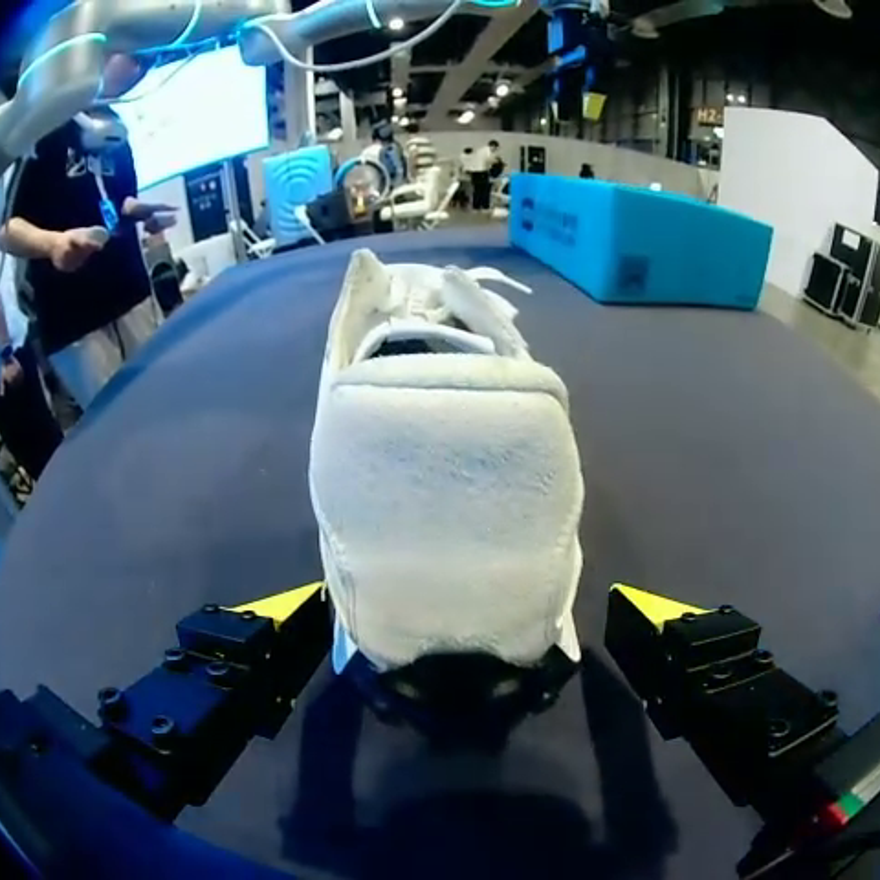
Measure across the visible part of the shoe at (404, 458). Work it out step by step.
Physical size ≈ 4.1 cm
Edges: (311, 462), (577, 452)
Size in pixels = √((577 - 311)² + (462 - 452)²) = 266 px
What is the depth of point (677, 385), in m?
0.28
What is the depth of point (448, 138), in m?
4.76
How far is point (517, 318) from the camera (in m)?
0.37
